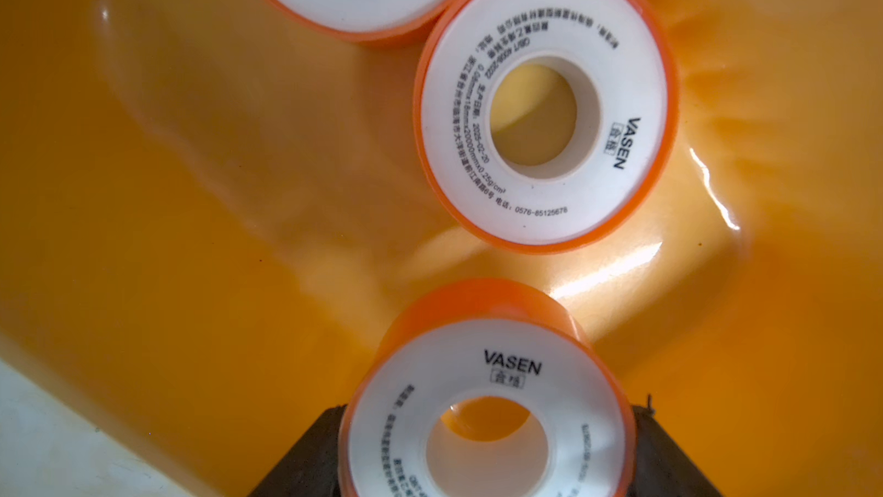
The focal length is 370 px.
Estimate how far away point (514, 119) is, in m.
0.12
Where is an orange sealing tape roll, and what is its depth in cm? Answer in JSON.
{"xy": [462, 487], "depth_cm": 8.7}
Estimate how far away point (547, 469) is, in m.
0.08
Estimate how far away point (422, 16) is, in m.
0.09
